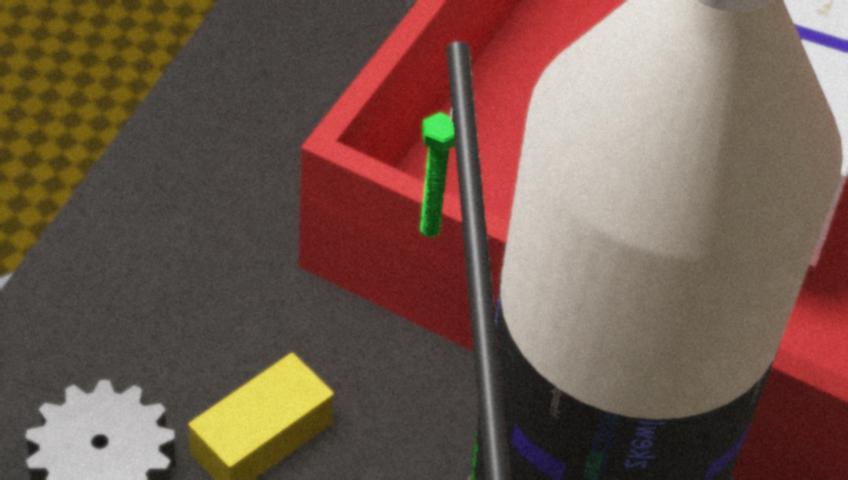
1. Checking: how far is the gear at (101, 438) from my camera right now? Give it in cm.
In this image, the depth of the gear at (101, 438) is roughly 71.3 centimetres.
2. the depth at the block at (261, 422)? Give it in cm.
The block at (261, 422) sits 71.6 centimetres from the camera.
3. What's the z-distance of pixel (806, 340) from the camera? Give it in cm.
Relative to the camera, pixel (806, 340) sits at a depth of 77.9 centimetres.
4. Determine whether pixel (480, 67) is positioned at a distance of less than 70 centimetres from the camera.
Nope.
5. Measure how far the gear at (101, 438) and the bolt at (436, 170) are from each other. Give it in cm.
The gear at (101, 438) and the bolt at (436, 170) sit about 30.5 centimetres from each other.
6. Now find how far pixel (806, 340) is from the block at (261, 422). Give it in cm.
The Euclidean distance from the block at (261, 422) to pixel (806, 340) measures 22.6 centimetres.
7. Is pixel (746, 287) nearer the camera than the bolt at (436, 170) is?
Nope.
